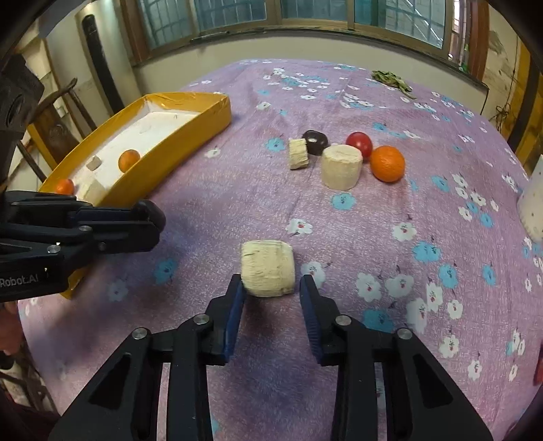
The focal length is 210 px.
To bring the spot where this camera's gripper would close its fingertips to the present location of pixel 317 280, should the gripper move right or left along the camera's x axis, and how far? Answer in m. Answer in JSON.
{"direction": "right", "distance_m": 0.030}

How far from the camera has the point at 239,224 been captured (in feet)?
0.524

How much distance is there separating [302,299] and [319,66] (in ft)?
1.952

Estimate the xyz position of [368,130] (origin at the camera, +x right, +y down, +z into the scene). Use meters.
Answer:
(0.127, -0.123, 0.226)

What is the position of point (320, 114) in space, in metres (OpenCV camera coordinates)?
(0.070, -0.154, 0.253)

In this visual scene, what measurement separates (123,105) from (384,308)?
2.019 meters

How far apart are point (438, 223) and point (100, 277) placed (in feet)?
1.018

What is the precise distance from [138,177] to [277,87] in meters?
0.313

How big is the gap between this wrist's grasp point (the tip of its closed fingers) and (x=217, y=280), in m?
0.037

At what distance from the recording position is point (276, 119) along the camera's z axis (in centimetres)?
24.8

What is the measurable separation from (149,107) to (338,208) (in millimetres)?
402

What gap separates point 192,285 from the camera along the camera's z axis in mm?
134

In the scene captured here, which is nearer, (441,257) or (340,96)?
(441,257)

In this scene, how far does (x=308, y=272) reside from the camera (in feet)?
0.436

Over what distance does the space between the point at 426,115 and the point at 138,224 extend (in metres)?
0.457

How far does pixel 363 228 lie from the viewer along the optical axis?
148 mm

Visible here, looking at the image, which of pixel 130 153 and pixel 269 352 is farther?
pixel 130 153

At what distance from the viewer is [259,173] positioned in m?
0.192

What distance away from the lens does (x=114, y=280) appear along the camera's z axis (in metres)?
0.138

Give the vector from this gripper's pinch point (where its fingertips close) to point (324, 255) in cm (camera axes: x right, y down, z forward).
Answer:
(3.6, -1.6, 1.0)

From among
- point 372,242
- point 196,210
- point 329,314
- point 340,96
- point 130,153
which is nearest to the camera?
point 329,314

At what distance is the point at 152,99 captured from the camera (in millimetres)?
297

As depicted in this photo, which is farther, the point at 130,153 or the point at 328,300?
the point at 130,153

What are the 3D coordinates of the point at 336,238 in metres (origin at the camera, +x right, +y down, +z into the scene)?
(0.048, 0.009, 0.145)

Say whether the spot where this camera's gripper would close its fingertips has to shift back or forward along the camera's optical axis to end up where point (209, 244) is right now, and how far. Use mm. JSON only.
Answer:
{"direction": "forward", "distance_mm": 23}

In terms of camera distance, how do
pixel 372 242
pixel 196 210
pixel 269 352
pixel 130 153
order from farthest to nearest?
pixel 130 153 → pixel 196 210 → pixel 372 242 → pixel 269 352

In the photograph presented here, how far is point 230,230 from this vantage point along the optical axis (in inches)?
6.19
